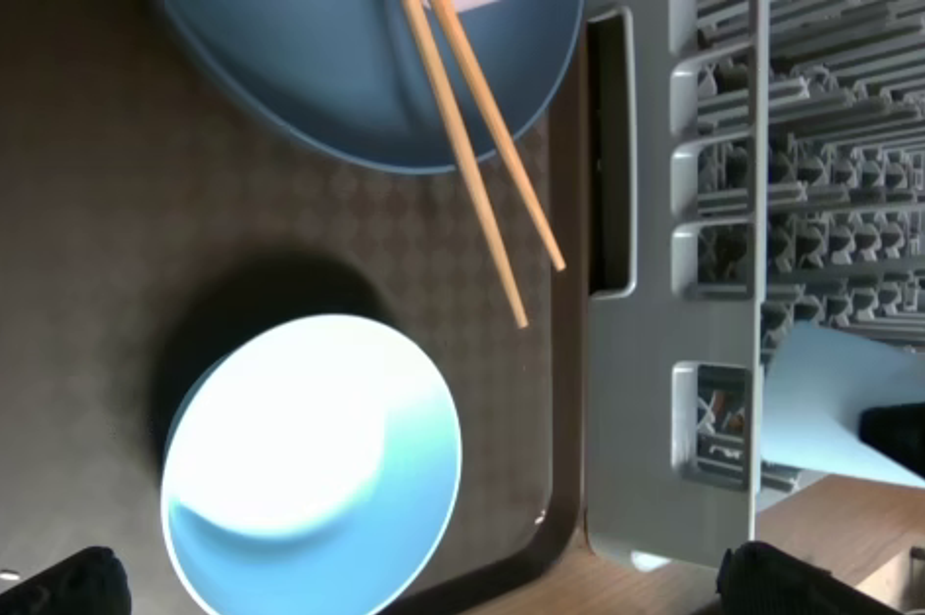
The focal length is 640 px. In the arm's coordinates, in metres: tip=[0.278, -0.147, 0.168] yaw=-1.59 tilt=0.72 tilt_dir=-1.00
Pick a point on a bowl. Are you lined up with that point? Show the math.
Bowl: pixel (312, 459)
Going straight down, the gripper lands at: (174, 433)
Offset right in the picture: about 0.070 m
Offset up in the picture: about -0.027 m
Picture right, in the arm's axes = (cos(yaw), sin(yaw)) = (cos(-1.59), sin(-1.59)) = (-0.019, -1.000)
Picture up, in the arm's axes = (-sin(yaw), cos(yaw)) = (1.000, -0.019)
Move = offset right * picture right + offset up * picture up = 0.070 * (-0.019, -1.000) + (-0.027) * (1.000, -0.019) = (-0.028, -0.069) m
Goal = tip + move = (0.278, -0.147) + (-0.028, -0.069) = (0.250, -0.216) m
Length of the move = sqrt((-0.028)^2 + (-0.069)^2) = 0.074 m
Lined up (within 0.02 m)? 0.074 >= 0.02, so no
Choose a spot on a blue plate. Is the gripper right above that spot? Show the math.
Blue plate: pixel (312, 59)
Going straight down, the gripper lands at: (174, 433)
Offset right in the picture: about 0.069 m
Offset up in the picture: about 0.140 m
Picture right, in the arm's axes = (cos(yaw), sin(yaw)) = (cos(-1.59), sin(-1.59)) = (-0.019, -1.000)
Picture up, in the arm's axes = (-sin(yaw), cos(yaw)) = (1.000, -0.019)
Move = offset right * picture right + offset up * picture up = 0.069 * (-0.019, -1.000) + 0.140 * (1.000, -0.019) = (0.139, -0.072) m
Goal = tip + move = (0.278, -0.147) + (0.139, -0.072) = (0.417, -0.219) m
Length of the move = sqrt(0.139^2 + (-0.072)^2) = 0.157 m
Lined up (within 0.02 m)? 0.157 >= 0.02, so no
